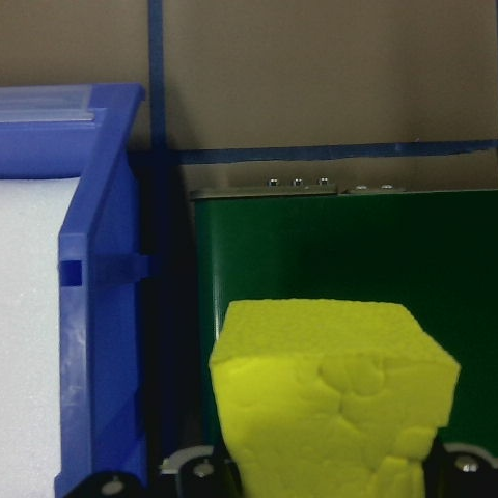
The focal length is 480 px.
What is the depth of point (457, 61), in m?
0.334
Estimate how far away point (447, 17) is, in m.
0.334
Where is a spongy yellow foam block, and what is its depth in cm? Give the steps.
Position in the image: (334, 389)
Opposite edges: (216, 398), (451, 398)
Size in the image = 451 - 216 = 235 px
Real size: about 5.5 cm
Depth = focal length * real size / size in the image = 480 * 5.5 / 235 = 11.2 cm
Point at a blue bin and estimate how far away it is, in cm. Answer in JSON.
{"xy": [48, 132], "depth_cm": 26.3}
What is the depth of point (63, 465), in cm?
19.2
